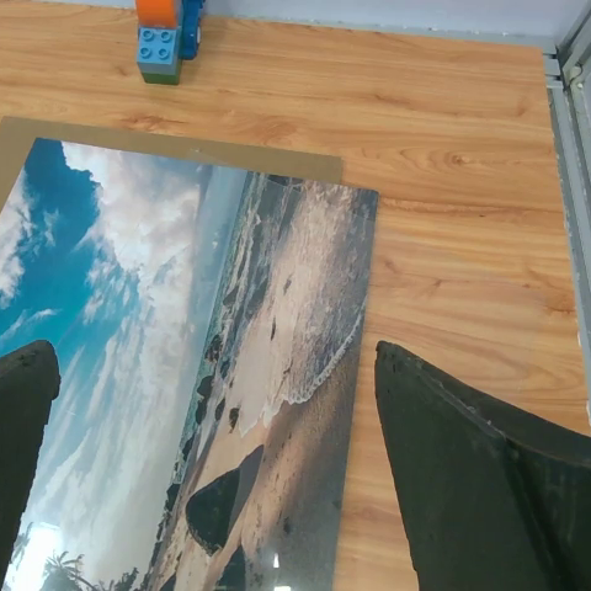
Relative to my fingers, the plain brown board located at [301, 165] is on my right.
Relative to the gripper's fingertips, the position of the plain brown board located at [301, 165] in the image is higher.
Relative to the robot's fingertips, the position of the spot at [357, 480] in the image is lower.
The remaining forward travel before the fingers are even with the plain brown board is 287 mm.
